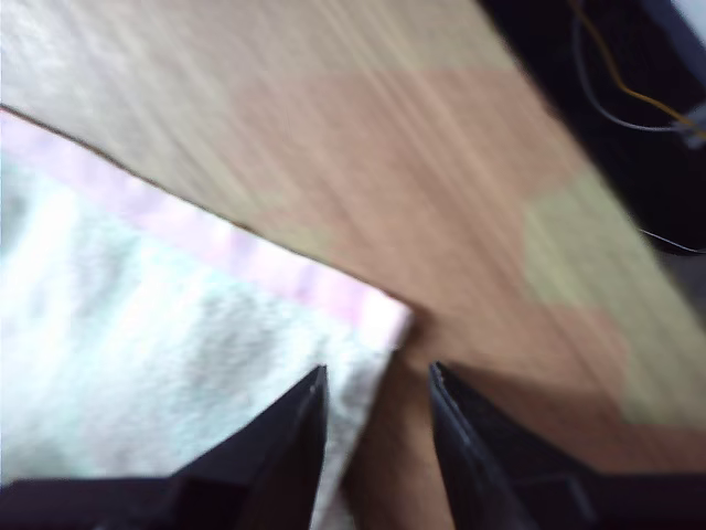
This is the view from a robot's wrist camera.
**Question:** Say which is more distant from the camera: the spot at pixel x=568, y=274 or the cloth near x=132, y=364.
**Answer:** The cloth near x=132, y=364.

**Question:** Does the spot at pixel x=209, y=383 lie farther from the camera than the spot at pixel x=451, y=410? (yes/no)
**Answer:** Yes.

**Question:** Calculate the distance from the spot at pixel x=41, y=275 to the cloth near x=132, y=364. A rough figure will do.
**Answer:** About 2 inches.

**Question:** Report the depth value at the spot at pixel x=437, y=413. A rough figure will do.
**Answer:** About 5 inches.

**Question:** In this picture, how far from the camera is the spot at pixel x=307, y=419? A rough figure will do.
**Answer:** About 4 inches.

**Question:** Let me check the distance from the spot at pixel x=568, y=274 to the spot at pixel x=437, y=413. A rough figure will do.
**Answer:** About 2 inches.

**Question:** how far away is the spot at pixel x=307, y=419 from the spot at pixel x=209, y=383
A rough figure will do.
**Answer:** About 2 inches.

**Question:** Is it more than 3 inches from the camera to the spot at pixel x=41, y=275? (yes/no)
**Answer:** Yes.

